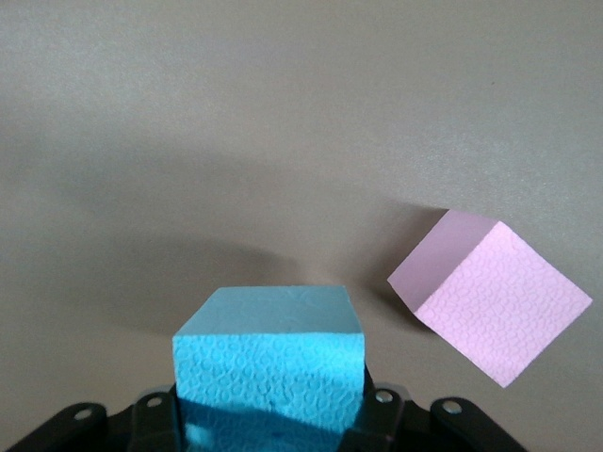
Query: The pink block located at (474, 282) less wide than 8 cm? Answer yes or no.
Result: Yes
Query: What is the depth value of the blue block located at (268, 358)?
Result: 11.0 cm
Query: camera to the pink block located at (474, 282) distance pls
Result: 16.7 cm
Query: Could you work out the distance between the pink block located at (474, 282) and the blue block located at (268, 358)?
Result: 10.7 cm
